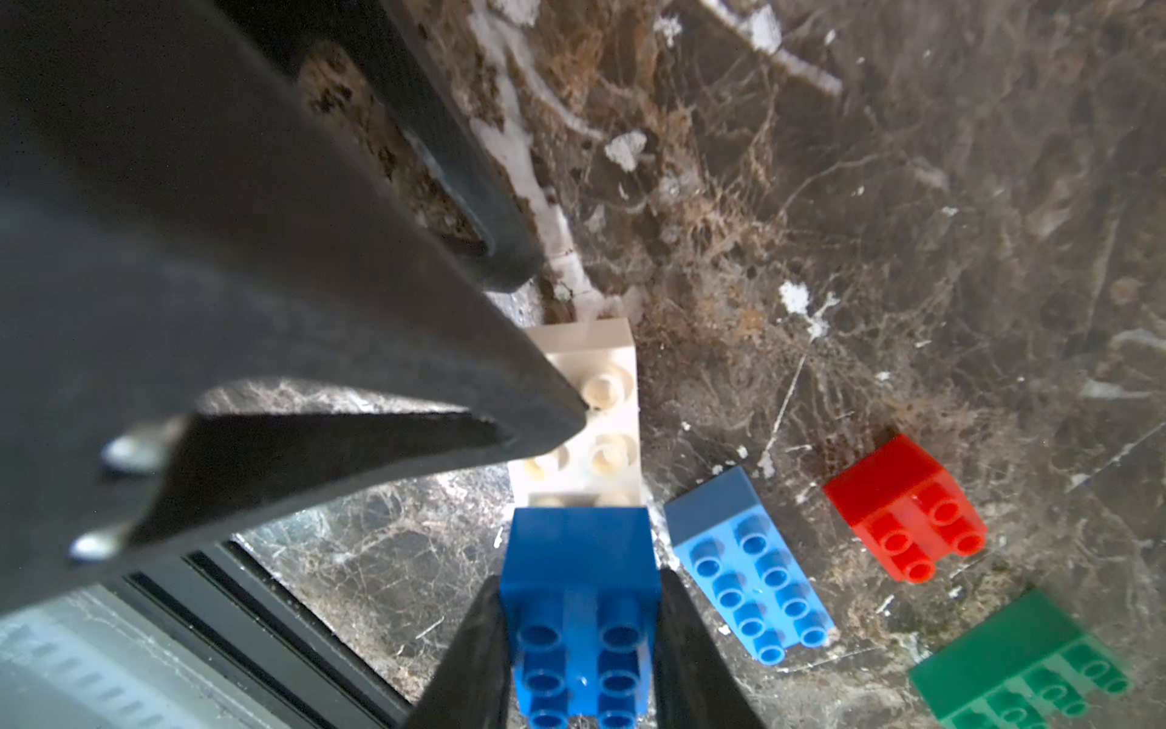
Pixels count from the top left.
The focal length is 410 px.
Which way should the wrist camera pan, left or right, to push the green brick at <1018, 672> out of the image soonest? left
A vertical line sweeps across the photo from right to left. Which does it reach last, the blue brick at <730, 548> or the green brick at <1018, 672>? the blue brick
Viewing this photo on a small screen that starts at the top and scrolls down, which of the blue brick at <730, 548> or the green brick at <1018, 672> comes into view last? the green brick
